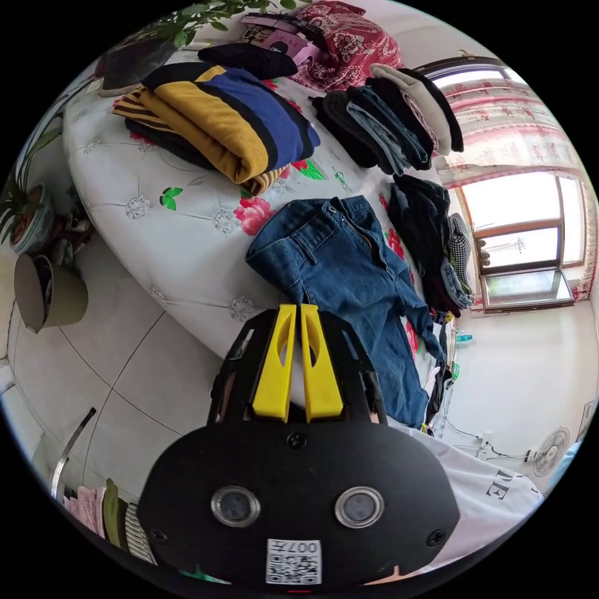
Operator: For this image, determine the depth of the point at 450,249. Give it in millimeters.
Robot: 583 mm or so.
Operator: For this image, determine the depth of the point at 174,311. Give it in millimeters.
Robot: It's about 183 mm away.
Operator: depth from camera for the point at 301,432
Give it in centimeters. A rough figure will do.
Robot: 5 cm.
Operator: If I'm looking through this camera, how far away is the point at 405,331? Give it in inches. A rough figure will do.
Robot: Around 22 in.
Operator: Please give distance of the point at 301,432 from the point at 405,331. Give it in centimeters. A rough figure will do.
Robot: Close to 64 cm.
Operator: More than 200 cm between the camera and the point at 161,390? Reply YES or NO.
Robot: NO
